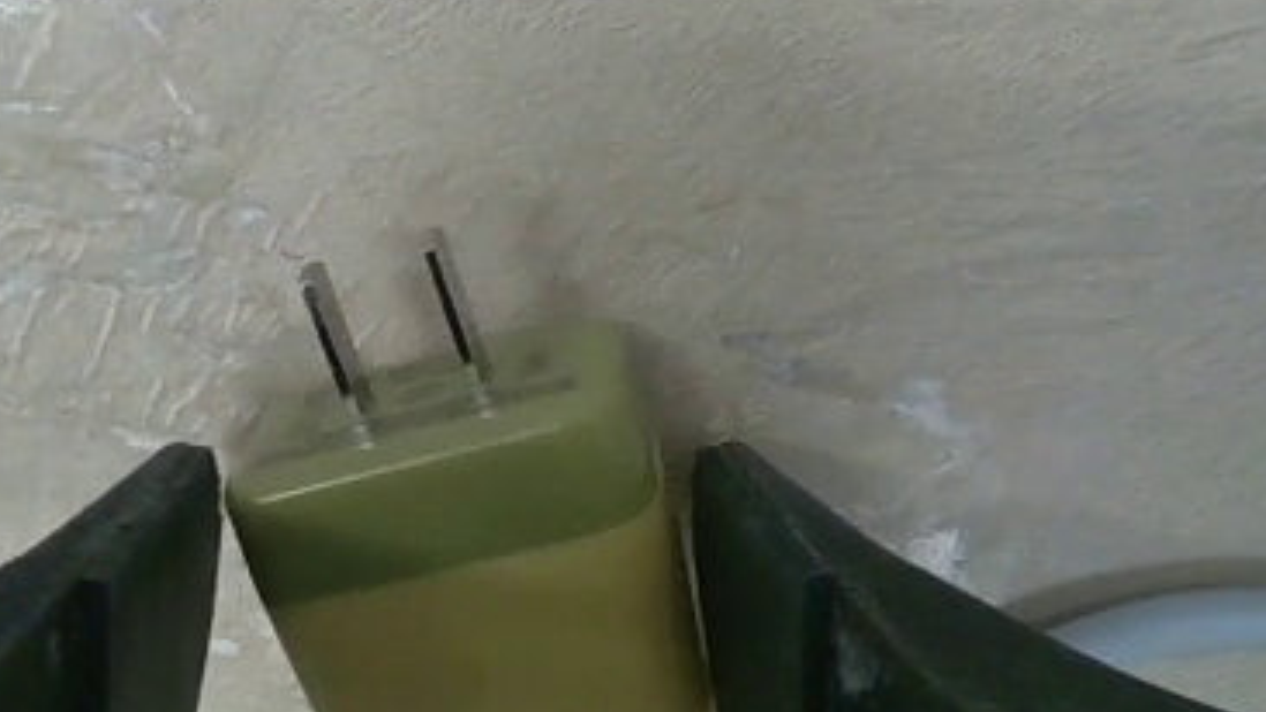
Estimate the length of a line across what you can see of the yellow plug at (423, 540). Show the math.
Real size: about 4.0 cm
Edge pixels: (258, 577), (667, 486)
Size in the image = sqrt((667 - 258)^2 + (577 - 486)^2) = 419 px
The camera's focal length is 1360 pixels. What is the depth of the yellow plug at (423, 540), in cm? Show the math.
Distance from the camera = focal length * real size / size in the image = 1360 * 4.0 / 419 = 13.0 cm
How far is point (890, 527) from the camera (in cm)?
15.3
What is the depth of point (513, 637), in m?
0.131
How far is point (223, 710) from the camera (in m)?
0.170
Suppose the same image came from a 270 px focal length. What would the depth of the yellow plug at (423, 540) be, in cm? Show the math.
Distance from the camera = focal length * real size / size in the image = 270 * 4.0 / 419 = 2.6 cm
